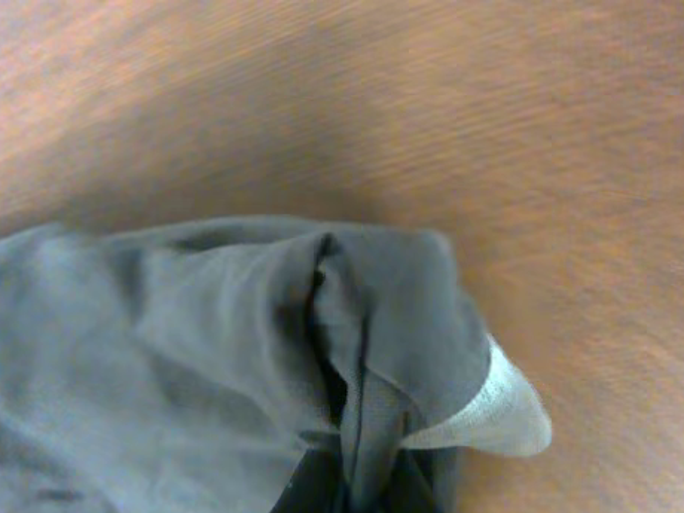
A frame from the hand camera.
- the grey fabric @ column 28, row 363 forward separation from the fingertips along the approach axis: 8.1 cm
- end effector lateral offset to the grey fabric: Left 12.8 cm
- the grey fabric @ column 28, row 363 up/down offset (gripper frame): Down 4.1 cm
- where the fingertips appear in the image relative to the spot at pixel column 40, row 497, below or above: Above
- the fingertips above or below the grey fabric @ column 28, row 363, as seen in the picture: Below
